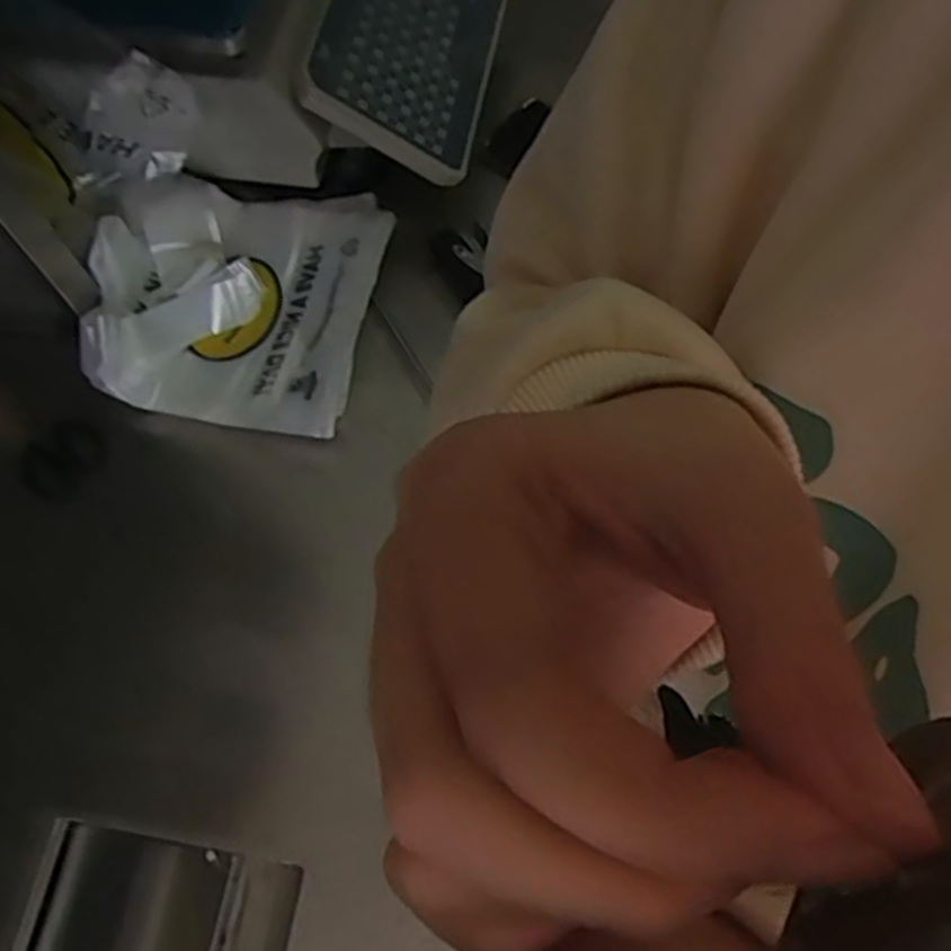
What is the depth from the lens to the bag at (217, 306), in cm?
70.5
